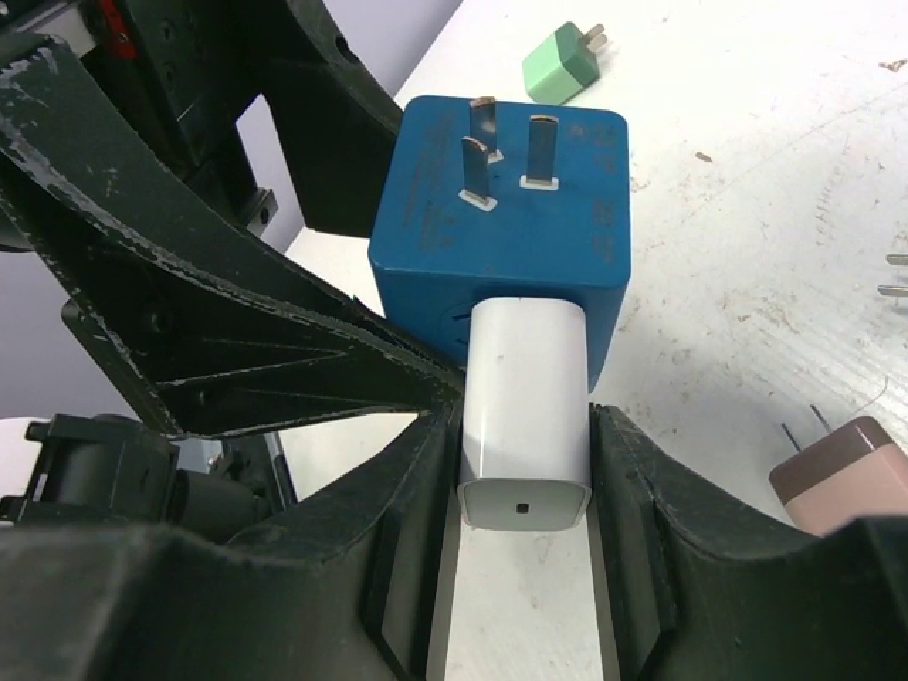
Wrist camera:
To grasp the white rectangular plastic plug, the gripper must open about 1.0 inches.
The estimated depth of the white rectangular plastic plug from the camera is 4.9 inches.
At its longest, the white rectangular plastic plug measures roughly 2.0 inches.
